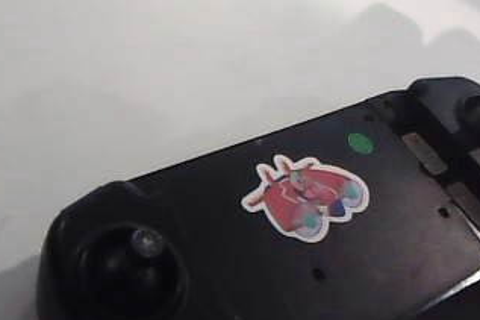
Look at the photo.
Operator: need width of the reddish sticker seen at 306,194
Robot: 34 mm
